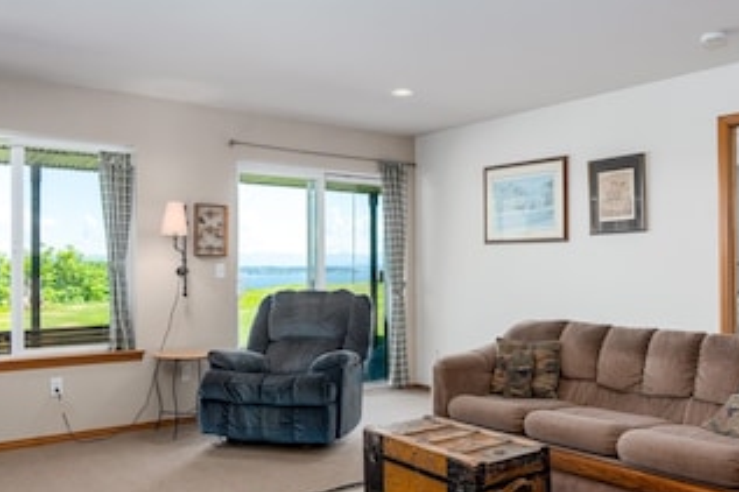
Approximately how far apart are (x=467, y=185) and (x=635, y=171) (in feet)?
5.67

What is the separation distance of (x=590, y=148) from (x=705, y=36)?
1510 mm

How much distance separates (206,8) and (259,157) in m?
2.49

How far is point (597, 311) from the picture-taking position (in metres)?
5.26

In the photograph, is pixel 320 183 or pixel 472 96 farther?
pixel 320 183

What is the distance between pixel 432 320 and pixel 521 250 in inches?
51.3

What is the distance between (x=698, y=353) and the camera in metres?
3.71

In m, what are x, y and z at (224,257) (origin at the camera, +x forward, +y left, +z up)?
(5.69, 1.18, -0.10)

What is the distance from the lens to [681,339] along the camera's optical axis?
381cm

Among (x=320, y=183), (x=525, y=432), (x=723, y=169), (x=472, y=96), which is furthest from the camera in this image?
(x=320, y=183)

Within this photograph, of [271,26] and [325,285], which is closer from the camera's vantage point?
[271,26]

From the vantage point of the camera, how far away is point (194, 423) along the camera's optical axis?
5.41 m

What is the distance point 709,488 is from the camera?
9.52ft

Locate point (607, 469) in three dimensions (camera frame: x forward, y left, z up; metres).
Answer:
(3.24, -1.13, -1.07)

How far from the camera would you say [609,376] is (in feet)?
13.1

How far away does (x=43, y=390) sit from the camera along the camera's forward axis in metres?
4.82

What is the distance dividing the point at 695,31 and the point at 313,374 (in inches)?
121

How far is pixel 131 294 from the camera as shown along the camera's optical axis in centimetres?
522

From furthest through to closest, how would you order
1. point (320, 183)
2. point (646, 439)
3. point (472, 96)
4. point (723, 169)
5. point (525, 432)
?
point (320, 183), point (472, 96), point (723, 169), point (525, 432), point (646, 439)

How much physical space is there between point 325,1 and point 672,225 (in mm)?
2916

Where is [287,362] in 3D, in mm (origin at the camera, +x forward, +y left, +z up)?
(5029, 592, -857)

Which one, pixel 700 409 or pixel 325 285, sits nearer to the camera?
pixel 700 409

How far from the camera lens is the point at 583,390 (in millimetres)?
4107
